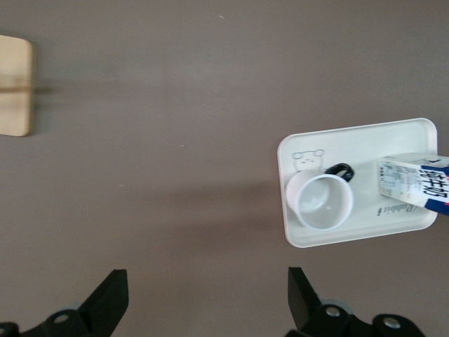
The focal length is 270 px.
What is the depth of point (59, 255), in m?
0.51
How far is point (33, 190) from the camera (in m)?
0.49
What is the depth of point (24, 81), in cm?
45.1
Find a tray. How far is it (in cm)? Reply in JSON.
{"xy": [365, 141], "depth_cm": 51.3}
